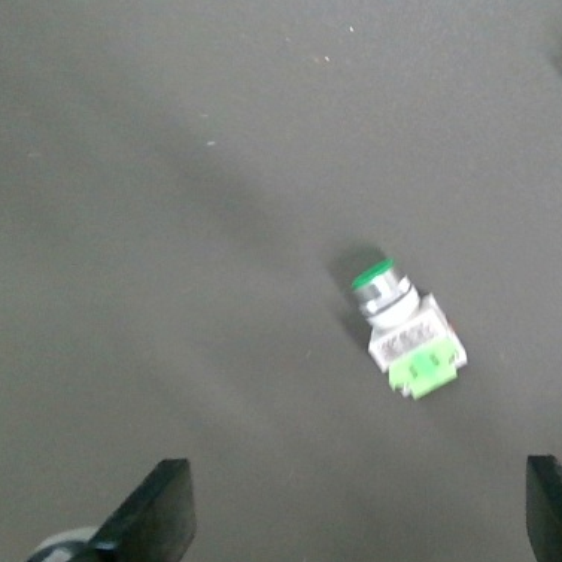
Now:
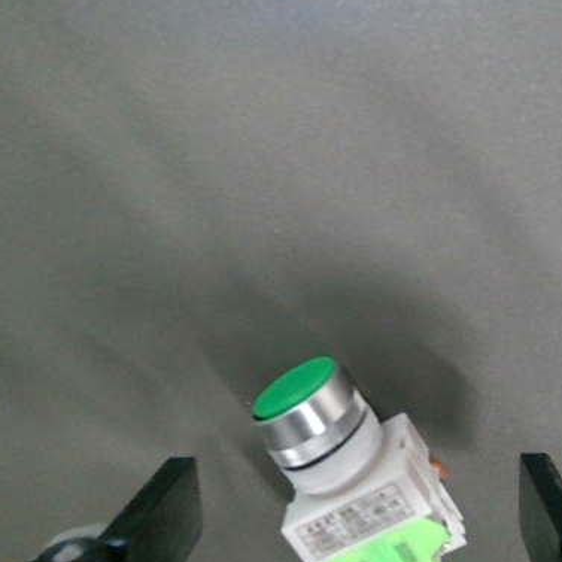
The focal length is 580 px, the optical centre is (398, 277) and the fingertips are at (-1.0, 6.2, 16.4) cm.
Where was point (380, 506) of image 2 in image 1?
[420, 330]
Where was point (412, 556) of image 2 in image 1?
[437, 361]
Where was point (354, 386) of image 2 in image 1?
[402, 276]
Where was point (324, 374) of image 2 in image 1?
[387, 267]
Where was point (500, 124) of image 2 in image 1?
[479, 130]
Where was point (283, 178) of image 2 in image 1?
[364, 164]
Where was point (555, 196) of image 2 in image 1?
[509, 168]
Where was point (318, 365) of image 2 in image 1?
[384, 263]
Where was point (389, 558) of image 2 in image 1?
[425, 362]
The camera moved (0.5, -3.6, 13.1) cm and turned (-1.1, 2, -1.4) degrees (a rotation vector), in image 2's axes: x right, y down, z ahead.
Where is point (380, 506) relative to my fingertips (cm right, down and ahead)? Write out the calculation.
In image 1: (420, 330)
Lens distortion: small
Corrected for the turn = (420, 330) rotated by (1.1, -2, 1.4) degrees = (399, 319)
Parallax in y = 319 - 506 = -187 px
Pixels from centre = 319 - 277 = 42 px
Depth = (focal length · move down - pixels from centre · move ahead) / parallax = (580 · (-3.6) - 42 · 13.1) / (-187) = (-2088 - 550.2) / (-187) = -2638.2 / (-187) = 14.1 cm
Right of the camera = (x - centre x) · depth / focal length = (380 - 398) · 14.1 / 580 = -0.4 cm
Down from the camera = (y - centre y) · depth / focal length = (506 - 277) · 14.1 / 580 = 5.6 cm
Offset = (right, down, depth) - fingertips = (-0.4, 5.6, 14.1) - (-1.0, 6.2, 16.4) = (0.6, -0.6, -2.3) cm
Between the fingers? yes
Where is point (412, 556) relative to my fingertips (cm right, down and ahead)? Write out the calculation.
In image 1: (437, 361)
Lens distortion: small
Corrected for the turn = (437, 361) rotated by (1.1, -2, 1.4) degrees = (415, 350)
Parallax in y = 350 - 556 = -206 px
Pixels from centre = 350 - 277 = 73 px
Depth = (focal length · move down - pixels from centre · move ahead) / parallax = (580 · (-3.6) - 73 · 13.1) / (-206) = (-2088 - 956.3) / (-206) = -3044.3 / (-206) = 14.8 cm
Right of the camera = (x - centre x) · depth / focal length = (412 - 398) · 14.8 / 580 = 0.4 cm
Down from the camera = (y - centre y) · depth / focal length = (556 - 277) · 14.8 / 580 = 7.1 cm
Offset = (right, down, depth) - fingertips = (0.4, 7.1, 14.8) - (-1.0, 6.2, 16.4) = (1.4, 0.9, -1.6) cm
Between the fingers? yes
